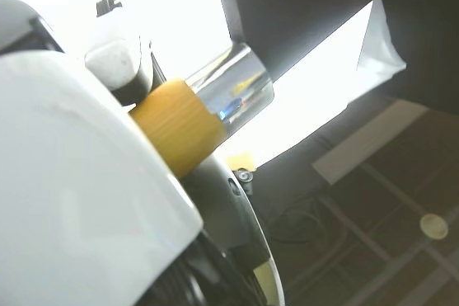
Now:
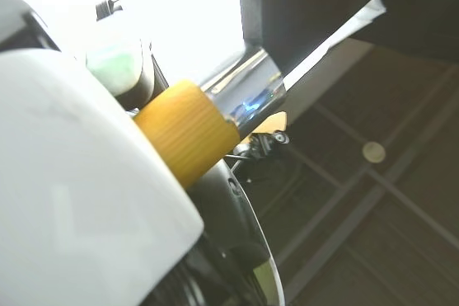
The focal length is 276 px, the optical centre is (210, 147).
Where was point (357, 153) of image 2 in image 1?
[413, 224]
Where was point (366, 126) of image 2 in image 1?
[425, 195]
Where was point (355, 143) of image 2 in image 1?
[411, 211]
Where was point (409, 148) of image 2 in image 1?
out of view
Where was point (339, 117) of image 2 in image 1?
[392, 182]
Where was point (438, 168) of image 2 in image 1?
out of view
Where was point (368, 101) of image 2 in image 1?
[428, 168]
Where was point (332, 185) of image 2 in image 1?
[382, 258]
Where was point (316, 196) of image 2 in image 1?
[361, 269]
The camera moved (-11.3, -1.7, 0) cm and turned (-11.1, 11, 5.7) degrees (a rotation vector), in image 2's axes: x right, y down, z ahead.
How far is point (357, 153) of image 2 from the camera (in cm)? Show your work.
Match in image 1: (413, 224)
Lens distortion: too large to triangulate
Estimated depth ≈ 230.7 cm
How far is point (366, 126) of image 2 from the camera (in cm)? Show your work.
Match in image 1: (425, 195)
Lens distortion: too large to triangulate
Estimated depth ≈ 234.9 cm
